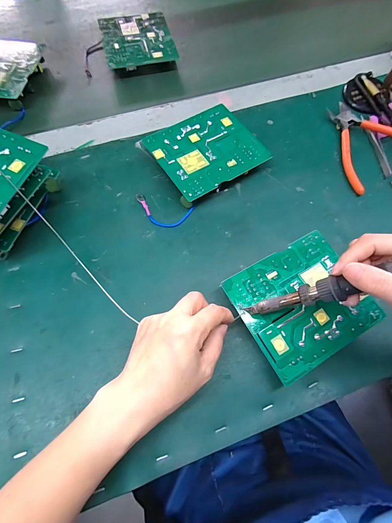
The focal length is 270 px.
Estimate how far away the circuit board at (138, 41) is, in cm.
46.6
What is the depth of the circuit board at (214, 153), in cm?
36.8
